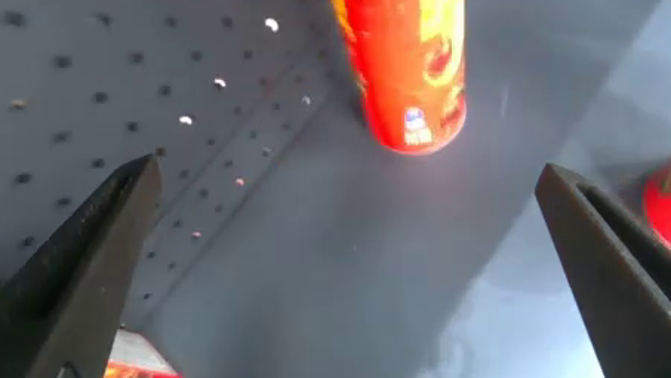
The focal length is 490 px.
**What is the true 3D distance from the point at (544, 67) to the point at (88, 21) in cm? Leave out the unit.**
28.0

**Measure how far the point at (211, 24) and the point at (399, 242) are from each other. (Unit: cm) Leave out the unit.**
16.2

**How far is the point at (399, 242) from where the picture was taken in cm? Leave out the unit.**
29.5

